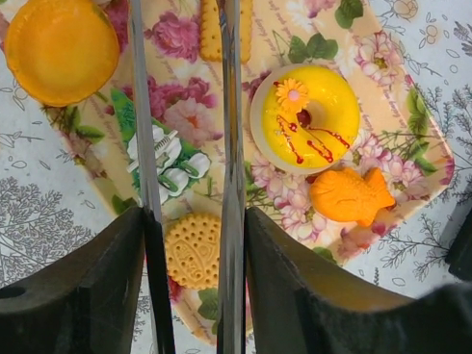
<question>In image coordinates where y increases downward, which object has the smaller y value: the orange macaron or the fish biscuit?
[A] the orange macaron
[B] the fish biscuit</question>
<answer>[A]</answer>
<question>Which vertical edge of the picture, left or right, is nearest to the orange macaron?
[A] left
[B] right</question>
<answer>[A]</answer>
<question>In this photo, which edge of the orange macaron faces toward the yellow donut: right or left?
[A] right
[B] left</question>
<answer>[A]</answer>
